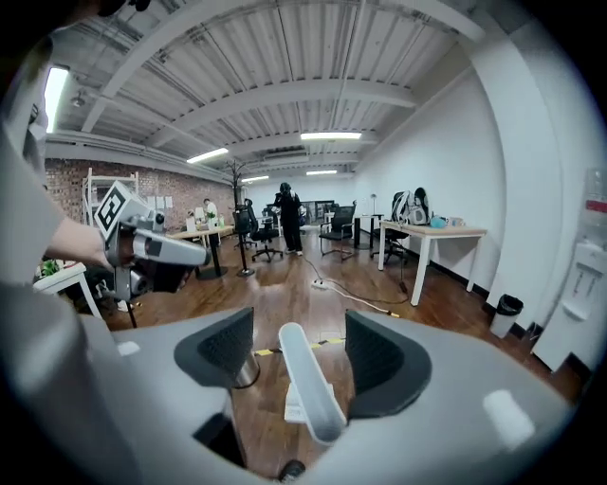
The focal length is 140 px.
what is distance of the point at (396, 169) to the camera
2.63 m.
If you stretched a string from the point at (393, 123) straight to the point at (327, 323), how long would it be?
3.85 m.
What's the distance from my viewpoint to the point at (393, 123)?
2.26 m.
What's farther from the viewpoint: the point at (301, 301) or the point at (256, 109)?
The point at (256, 109).
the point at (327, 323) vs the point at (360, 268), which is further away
The point at (360, 268).
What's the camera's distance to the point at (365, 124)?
2.80 m.
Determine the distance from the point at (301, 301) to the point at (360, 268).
1.21 m.
